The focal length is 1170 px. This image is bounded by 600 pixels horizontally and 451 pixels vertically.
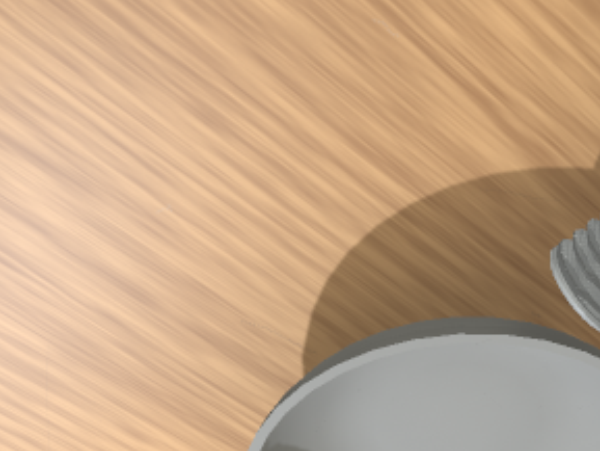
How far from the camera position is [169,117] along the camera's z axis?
0.279 metres

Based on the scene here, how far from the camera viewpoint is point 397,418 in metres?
0.332

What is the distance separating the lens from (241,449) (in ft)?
1.145

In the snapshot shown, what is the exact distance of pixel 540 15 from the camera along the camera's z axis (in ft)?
0.845

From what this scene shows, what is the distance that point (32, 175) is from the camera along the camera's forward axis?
29.1cm

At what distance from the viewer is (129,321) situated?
0.319 meters

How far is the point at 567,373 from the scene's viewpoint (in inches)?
12.42

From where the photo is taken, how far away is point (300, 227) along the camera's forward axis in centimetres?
29.7

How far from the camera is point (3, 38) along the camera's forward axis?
268 millimetres
